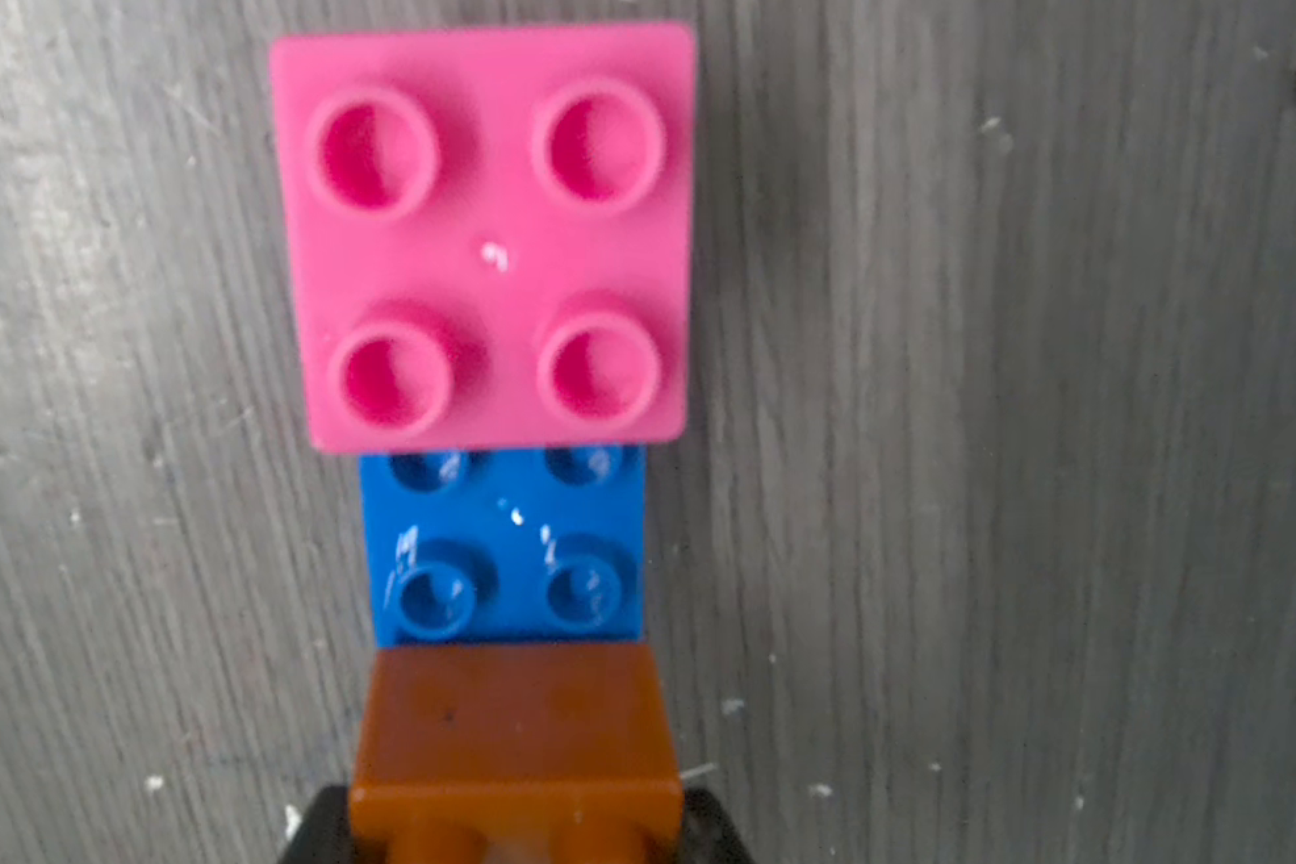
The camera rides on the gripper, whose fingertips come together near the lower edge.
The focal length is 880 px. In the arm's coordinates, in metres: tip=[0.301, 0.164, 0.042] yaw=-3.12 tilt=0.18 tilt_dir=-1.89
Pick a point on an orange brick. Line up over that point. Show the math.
Orange brick: at (509, 712)
Where the gripper would land: (556, 829)
Gap right in the picture ≈ -0.005 m
Gap up in the picture ≈ 0.017 m
Picture right, in the arm's axes = (cos(yaw), sin(yaw)) = (cos(-3.12), sin(-3.12)) = (-1.000, -0.022)
Picture up, in the arm's axes = (-sin(yaw), cos(yaw)) = (0.022, -1.000)
Move = gap right × picture right + gap up × picture up = -0.005 × (-1.000, -0.022) + 0.017 × (0.022, -1.000) = (0.005, -0.017) m
Goal = tip + move = (0.301, 0.164) + (0.005, -0.017) = (0.306, 0.147) m
Distance to move = √(0.005² + (-0.017)²) = 0.018 m
Already lined up (within 0.02 m)? 0.018 < 0.02, so yes
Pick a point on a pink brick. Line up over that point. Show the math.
Pink brick: at (483, 238)
Where the gripper would land: (556, 829)
Gap right in the picture ≈ -0.007 m
Gap up in the picture ≈ 0.062 m
Picture right, in the arm's axes = (cos(yaw), sin(yaw)) = (cos(-3.12), sin(-3.12)) = (-1.000, -0.022)
Picture up, in the arm's axes = (-sin(yaw), cos(yaw)) = (0.022, -1.000)
Move = gap right × picture right + gap up × picture up = -0.007 × (-1.000, -0.022) + 0.062 × (0.022, -1.000) = (0.008, -0.062) m
Goal = tip + move = (0.301, 0.164) + (0.008, -0.062) = (0.309, 0.102) m
Distance to move = √(0.008² + (-0.062)²) = 0.063 m
Already lined up (within 0.02 m)? 0.063 ≥ 0.02, so no
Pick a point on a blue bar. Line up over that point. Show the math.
Blue bar: at (502, 547)
Where the gripper would land: (556, 829)
Gap right in the picture ≈ -0.005 m
Gap up in the picture ≈ 0.029 m
Picture right, in the arm's axes = (cos(yaw), sin(yaw)) = (cos(-3.12), sin(-3.12)) = (-1.000, -0.022)
Picture up, in the arm's axes = (-sin(yaw), cos(yaw)) = (0.022, -1.000)
Move = gap right × picture right + gap up × picture up = -0.005 × (-1.000, -0.022) + 0.029 × (0.022, -1.000) = (0.006, -0.029) m
Goal = tip + move = (0.301, 0.164) + (0.006, -0.029) = (0.307, 0.135) m
Distance to move = √(0.006² + (-0.029)²) = 0.030 m
Already lined up (within 0.02 m)? 0.030 ≥ 0.02, so no
